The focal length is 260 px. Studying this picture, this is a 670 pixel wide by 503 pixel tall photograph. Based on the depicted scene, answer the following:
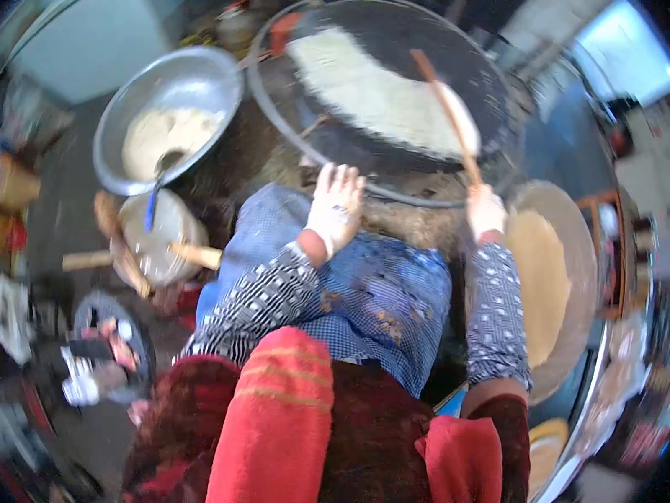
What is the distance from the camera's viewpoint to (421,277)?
594 millimetres

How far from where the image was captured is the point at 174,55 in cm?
60.3

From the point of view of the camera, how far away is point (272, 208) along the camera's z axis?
50.2 centimetres

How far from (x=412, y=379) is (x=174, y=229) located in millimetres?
662

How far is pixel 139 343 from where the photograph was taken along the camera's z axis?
423mm

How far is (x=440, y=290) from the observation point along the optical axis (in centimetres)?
59.5

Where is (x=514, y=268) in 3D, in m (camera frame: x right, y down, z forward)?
(0.303, 0.030, 0.357)

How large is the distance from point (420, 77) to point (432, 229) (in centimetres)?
66.8

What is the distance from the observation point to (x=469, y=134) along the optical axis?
458 mm

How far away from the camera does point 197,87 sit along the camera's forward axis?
67.6 centimetres

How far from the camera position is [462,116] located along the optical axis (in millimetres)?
455

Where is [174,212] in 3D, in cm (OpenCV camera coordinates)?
(-40.8, -9.9, 56.1)

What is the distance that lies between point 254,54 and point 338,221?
1.665 ft

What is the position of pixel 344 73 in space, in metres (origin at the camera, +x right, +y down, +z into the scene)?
(0.027, -0.396, 0.474)

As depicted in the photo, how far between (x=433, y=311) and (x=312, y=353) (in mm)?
387

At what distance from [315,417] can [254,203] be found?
0.45 meters

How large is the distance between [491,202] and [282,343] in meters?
0.45

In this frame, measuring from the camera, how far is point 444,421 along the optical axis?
0.19 m

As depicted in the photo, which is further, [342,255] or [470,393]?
[342,255]
